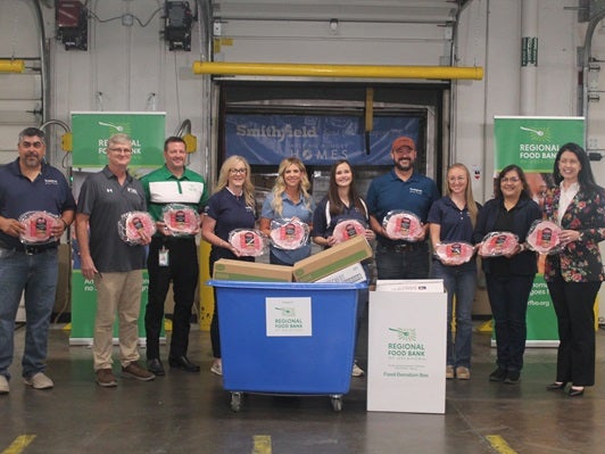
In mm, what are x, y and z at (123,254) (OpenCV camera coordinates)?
(-1191, 181, 4883)

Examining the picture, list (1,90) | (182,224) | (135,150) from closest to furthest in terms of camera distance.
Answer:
(182,224), (135,150), (1,90)

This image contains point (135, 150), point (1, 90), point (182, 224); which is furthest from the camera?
point (1, 90)

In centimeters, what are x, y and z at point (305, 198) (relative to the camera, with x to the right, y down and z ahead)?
(2, -20, 518)

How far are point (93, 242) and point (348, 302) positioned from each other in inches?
70.9

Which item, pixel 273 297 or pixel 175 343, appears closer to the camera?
pixel 273 297

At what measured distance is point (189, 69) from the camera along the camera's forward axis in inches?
313

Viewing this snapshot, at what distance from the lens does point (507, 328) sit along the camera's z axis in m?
5.12

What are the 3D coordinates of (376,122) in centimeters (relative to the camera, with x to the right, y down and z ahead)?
(85, -119, 836)

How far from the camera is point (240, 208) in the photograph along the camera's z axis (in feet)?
16.7

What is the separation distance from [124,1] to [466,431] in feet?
19.5

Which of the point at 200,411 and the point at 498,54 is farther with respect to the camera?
the point at 498,54

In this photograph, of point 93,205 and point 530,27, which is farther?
point 530,27

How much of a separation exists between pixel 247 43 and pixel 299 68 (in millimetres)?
886

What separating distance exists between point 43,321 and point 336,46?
14.8 feet

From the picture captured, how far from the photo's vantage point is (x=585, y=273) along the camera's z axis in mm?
4701

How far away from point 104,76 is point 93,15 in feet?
2.16

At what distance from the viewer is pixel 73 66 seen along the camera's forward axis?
26.0ft

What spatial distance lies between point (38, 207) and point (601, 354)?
4809 millimetres

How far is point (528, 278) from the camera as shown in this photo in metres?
5.04

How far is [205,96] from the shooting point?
26.0ft

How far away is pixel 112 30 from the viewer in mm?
7920

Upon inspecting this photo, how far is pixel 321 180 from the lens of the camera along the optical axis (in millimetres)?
8413
